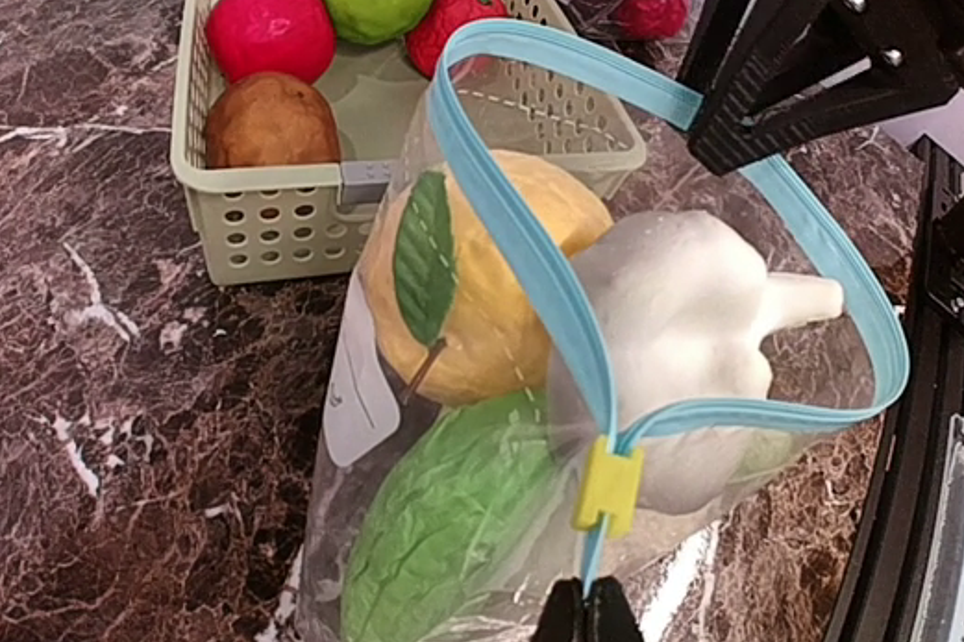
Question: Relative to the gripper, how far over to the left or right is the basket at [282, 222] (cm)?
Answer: Left by 12.1 cm.

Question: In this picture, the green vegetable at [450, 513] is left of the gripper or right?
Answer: Left.

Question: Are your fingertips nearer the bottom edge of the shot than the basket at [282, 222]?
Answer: Yes.

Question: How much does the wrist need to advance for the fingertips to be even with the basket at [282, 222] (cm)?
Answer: 16.3 cm.

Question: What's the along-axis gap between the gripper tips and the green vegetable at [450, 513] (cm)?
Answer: 3.6 cm.

